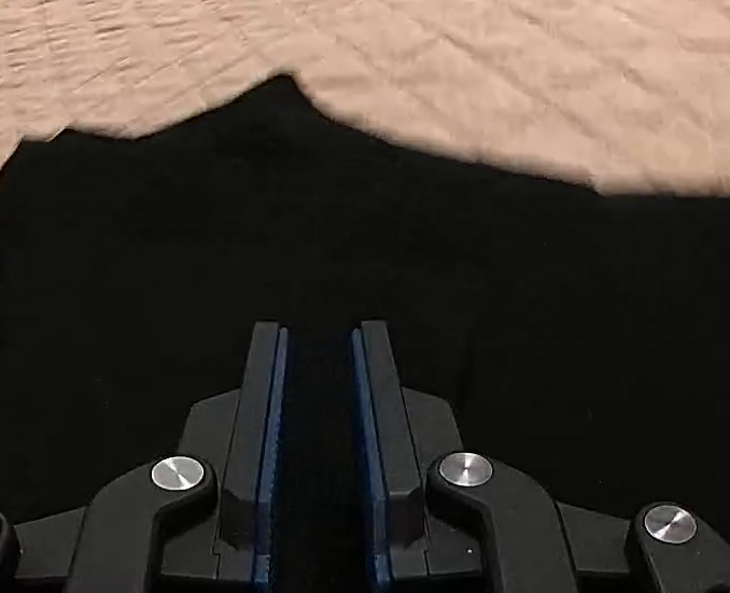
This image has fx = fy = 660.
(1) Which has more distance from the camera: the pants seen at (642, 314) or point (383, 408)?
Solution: pants seen at (642, 314)
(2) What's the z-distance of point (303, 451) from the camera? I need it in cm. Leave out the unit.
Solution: 14.8
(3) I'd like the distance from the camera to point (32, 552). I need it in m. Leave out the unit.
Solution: 0.072
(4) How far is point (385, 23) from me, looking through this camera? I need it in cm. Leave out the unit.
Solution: 25.8
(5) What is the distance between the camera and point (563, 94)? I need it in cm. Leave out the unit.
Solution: 20.8
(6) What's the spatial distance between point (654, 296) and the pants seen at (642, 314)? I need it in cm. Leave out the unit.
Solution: 0.6
